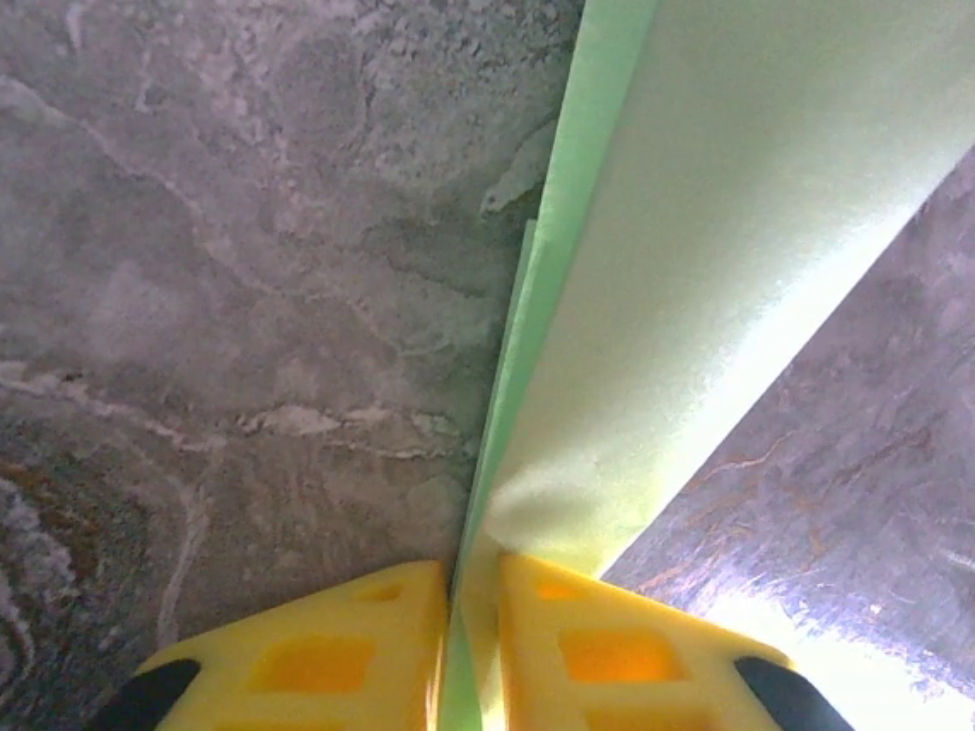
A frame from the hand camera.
Prompt: Side offset from my fingertips to the thin pale green paper sheet at (811,77)? [cm] Answer in a sentence.
Response: Laterally, the thin pale green paper sheet at (811,77) lies away from the gripper tips by 5 centimetres to the right.

Prompt: Up or down, in the image from the gripper's camera, to point the fingers at the thin pale green paper sheet at (811,77)? Answer in a sentence.
Response: Per the wrist feed, pointing the jaws at the thin pale green paper sheet at (811,77) needs a move up.

